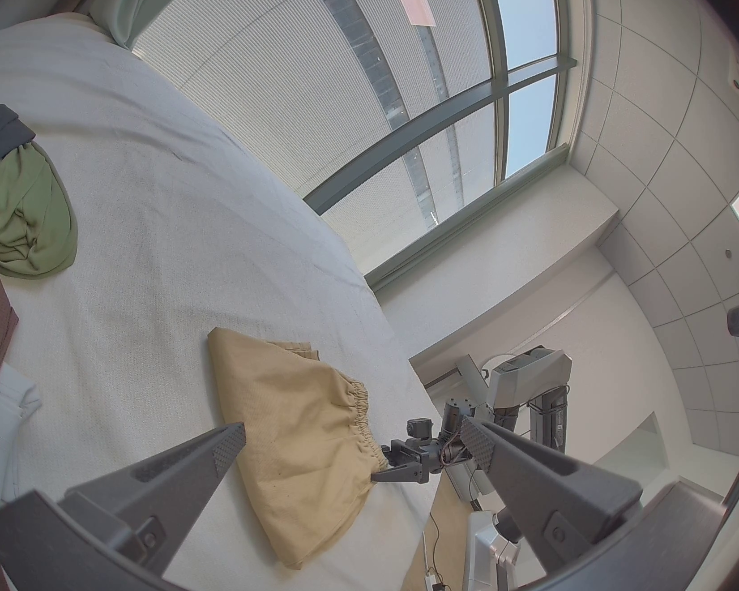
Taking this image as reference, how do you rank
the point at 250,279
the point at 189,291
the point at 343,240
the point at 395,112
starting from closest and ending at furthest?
1. the point at 189,291
2. the point at 250,279
3. the point at 395,112
4. the point at 343,240

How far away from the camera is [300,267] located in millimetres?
607

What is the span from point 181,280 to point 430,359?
8.269 feet

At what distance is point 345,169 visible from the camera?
1.362m

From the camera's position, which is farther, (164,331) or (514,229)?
(514,229)

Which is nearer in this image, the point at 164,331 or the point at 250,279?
the point at 164,331

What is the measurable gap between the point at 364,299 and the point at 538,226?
196.6 cm

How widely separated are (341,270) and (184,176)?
0.740 m

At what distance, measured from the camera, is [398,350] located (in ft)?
3.526

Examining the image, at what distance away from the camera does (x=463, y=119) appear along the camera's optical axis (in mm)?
1360

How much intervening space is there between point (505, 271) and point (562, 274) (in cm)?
96.8

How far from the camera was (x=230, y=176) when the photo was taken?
0.528 metres

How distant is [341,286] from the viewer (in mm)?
870

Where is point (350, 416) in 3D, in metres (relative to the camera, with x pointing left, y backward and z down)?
(0.027, -0.326, 0.184)

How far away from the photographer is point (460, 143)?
1.535m

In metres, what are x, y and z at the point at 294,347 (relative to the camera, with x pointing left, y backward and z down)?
(0.120, -0.353, 0.083)

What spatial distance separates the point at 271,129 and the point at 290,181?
0.353 metres

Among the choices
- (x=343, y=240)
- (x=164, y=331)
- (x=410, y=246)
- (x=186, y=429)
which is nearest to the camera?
(x=186, y=429)

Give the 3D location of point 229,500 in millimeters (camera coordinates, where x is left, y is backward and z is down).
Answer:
(119, -135, 178)

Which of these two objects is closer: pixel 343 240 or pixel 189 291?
pixel 189 291

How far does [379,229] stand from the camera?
1885mm

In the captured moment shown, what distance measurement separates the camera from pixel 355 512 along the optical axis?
214mm

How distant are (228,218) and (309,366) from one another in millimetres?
343
